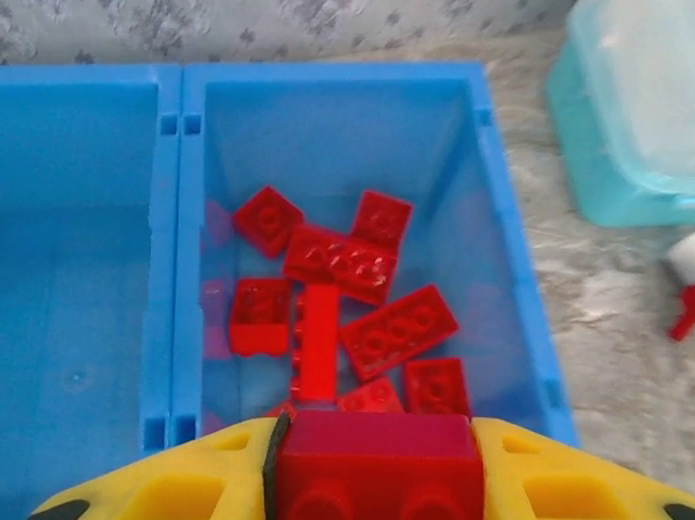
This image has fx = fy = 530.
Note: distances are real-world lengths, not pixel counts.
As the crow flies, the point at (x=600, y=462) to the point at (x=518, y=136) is 14.1 inches.
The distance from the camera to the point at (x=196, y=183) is 9.0 inches.
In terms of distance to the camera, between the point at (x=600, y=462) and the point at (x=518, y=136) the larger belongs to the point at (x=518, y=136).
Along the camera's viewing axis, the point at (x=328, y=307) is 11.5 inches out.
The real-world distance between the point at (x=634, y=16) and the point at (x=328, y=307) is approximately 9.7 inches.
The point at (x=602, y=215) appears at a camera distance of 13.9 inches.
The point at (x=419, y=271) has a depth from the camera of 13.2 inches.
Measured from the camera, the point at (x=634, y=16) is 11.6 inches away.
